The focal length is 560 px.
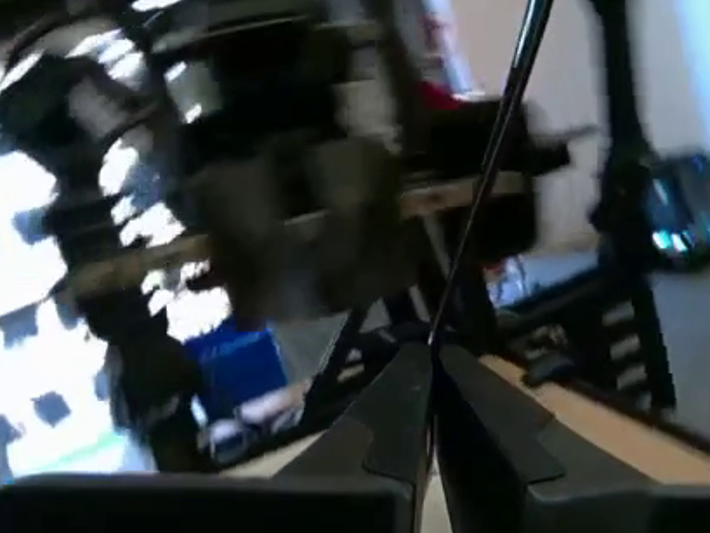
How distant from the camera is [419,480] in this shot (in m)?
0.061

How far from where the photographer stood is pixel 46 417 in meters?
3.088

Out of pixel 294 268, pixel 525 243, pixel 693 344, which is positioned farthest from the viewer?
pixel 693 344

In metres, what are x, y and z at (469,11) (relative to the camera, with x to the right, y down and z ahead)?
(0.477, -1.061, 2.324)

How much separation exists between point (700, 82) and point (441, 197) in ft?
9.183

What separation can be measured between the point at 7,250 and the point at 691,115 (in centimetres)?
344.0

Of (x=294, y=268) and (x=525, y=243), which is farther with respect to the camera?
(x=525, y=243)

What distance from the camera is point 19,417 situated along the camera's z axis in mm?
3035

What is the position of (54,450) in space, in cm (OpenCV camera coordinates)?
(-163.7, 100.5, 310.3)

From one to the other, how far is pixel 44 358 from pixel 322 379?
2991 millimetres

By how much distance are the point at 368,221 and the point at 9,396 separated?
135.24 inches

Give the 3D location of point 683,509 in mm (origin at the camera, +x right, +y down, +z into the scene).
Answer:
(20, 15, 33)

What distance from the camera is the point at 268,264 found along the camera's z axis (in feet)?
0.629

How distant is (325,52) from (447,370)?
16.6cm

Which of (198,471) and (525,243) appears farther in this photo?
(198,471)

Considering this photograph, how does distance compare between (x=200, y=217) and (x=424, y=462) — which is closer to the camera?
(x=424, y=462)

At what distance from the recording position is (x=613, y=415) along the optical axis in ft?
1.490

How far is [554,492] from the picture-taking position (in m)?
0.054

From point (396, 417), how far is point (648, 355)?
70.7 centimetres

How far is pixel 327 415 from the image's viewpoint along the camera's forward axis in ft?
2.022

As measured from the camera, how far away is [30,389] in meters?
3.058

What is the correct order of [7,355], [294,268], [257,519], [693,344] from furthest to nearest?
[7,355] > [693,344] > [294,268] > [257,519]

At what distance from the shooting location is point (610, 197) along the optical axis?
0.675 m
